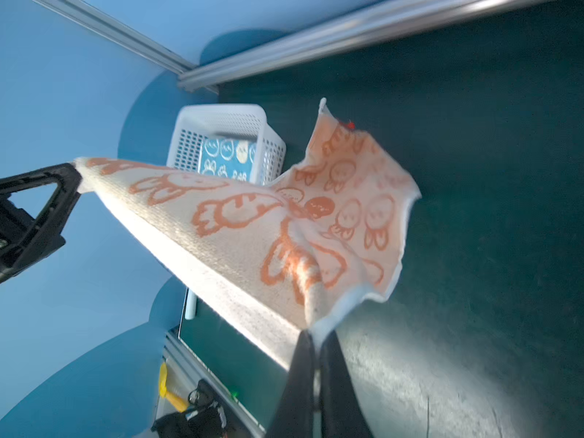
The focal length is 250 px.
Pixel (32, 225) sits 19.7 cm from the camera.
The camera sees pixel (517, 207) at a depth of 26.7 cm.
Measured from the camera, the farther of pixel (544, 292) and the cloth at (262, 227) is pixel (544, 292).
From the viewpoint of this photo, pixel (461, 148) is 30.7 cm away.
